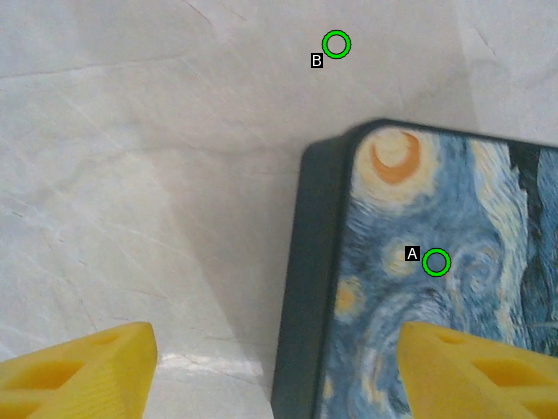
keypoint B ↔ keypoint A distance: 13.0 cm
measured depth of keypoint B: 18.9 cm
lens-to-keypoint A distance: 13.0 cm
